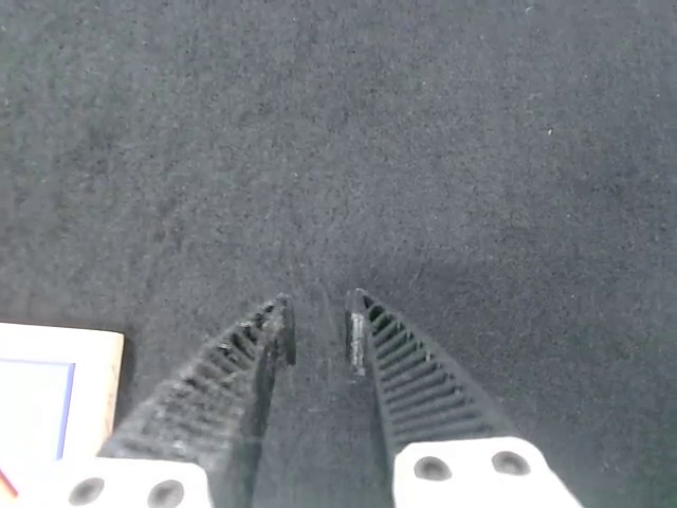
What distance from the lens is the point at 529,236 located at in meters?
0.166

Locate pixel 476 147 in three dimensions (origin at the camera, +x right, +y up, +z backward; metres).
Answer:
(0.051, 0.035, -0.169)

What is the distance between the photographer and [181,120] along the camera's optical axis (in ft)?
0.545

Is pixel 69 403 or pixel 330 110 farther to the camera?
pixel 330 110

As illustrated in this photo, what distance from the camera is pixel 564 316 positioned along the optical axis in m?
0.163

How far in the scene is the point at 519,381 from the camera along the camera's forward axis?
159 millimetres

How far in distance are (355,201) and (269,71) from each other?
5.6 cm

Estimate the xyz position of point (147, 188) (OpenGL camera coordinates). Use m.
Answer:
(-0.062, 0.019, -0.162)

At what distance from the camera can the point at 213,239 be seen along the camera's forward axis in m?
0.161

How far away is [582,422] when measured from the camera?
0.160m

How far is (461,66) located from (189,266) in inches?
4.66

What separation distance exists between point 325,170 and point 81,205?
0.082m

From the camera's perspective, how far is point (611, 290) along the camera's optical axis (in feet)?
0.541

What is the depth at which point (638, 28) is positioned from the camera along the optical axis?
179mm

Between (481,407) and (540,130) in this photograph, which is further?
(540,130)

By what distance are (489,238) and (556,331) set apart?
3.8 centimetres

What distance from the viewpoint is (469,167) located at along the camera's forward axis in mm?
168

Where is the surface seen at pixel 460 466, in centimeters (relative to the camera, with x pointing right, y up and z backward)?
(2.0, -3.5, -7.7)

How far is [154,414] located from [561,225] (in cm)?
14.2

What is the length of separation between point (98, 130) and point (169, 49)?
38 millimetres

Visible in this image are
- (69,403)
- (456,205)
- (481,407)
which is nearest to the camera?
(481,407)

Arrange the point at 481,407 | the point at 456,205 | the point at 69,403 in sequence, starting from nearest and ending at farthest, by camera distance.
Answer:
the point at 481,407 → the point at 69,403 → the point at 456,205
